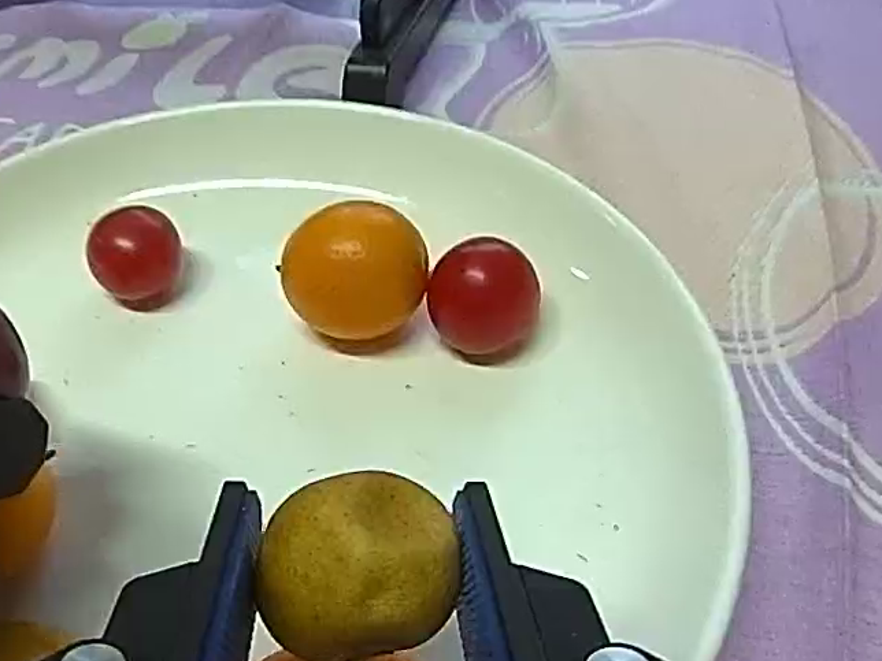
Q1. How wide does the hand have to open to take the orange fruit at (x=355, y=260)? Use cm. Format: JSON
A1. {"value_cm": 3.7}

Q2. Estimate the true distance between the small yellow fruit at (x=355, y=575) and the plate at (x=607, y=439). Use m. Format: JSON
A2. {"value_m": 0.112}

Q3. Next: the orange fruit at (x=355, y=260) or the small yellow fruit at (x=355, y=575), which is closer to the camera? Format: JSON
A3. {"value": "small yellow fruit"}

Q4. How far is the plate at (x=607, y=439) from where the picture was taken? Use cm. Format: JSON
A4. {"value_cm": 19.4}

